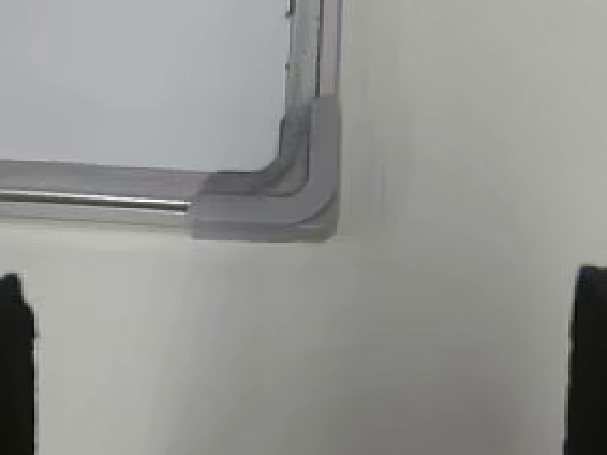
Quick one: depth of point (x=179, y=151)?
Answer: about 35 centimeters
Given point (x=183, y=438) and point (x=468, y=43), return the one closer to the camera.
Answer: point (x=183, y=438)
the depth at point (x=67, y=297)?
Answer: about 34 centimeters
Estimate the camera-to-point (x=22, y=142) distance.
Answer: about 35 centimeters
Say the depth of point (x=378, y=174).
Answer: about 36 centimeters
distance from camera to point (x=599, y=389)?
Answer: about 11 centimeters
